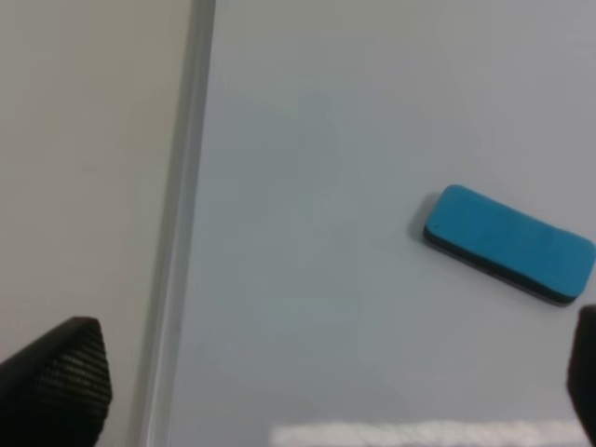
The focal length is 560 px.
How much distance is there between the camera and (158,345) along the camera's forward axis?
0.400 m

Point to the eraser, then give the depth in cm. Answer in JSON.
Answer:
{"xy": [508, 244], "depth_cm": 40.1}

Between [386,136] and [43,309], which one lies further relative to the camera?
[386,136]

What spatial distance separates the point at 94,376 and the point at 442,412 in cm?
30.2

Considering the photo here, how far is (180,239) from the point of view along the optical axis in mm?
447

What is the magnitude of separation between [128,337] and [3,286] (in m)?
0.096

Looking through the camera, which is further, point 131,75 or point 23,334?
point 131,75

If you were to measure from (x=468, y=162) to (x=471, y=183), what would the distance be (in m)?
0.022

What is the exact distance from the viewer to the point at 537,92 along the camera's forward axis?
510 mm

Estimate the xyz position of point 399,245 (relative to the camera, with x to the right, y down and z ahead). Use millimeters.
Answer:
(74, 14, 434)

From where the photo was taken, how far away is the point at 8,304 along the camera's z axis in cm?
39.6

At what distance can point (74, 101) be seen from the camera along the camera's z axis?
47.0cm

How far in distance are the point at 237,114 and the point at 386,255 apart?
18.2 cm

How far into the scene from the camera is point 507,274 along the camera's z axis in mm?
400

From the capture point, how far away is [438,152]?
480mm

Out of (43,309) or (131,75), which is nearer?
(43,309)

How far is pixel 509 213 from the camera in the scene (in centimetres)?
41.3

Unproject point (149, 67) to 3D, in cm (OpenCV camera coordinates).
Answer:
(-13.8, -14.3, 50.9)
